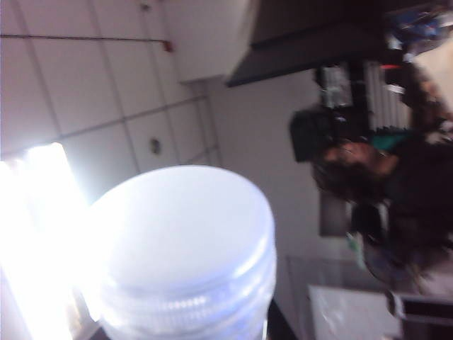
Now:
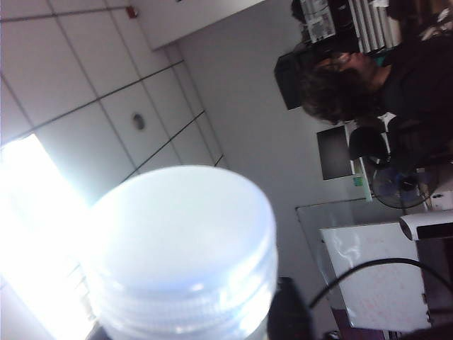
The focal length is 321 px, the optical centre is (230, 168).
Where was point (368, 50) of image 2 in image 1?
[380, 125]
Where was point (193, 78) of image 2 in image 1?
[213, 115]
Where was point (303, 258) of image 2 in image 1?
[284, 310]
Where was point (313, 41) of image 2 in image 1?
[330, 106]
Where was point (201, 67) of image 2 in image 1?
[223, 107]
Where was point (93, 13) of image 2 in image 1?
[137, 42]
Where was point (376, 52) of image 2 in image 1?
[387, 130]
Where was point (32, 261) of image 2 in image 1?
[28, 263]
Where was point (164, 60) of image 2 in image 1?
[189, 94]
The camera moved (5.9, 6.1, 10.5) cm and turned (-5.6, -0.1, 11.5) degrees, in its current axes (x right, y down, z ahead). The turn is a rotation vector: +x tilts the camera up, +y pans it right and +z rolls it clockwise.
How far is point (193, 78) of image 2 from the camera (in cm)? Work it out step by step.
Match in image 1: (213, 115)
Lens distortion: small
Without the rotation = (213, 115) rotated by (5.6, 0.1, -11.5) degrees = (200, 87)
Shift in y = 87 - 78 = 9 px, too small to triangulate
Depth by eye ≈ 343.0 cm
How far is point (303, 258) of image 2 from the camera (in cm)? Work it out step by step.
Match in image 1: (284, 310)
Lens distortion: small
Without the rotation = (284, 310) rotated by (5.6, 0.1, -11.5) degrees = (306, 261)
Shift in x = 306 - 303 = 3 px, too small to triangulate
Depth by eye ≈ 389.1 cm
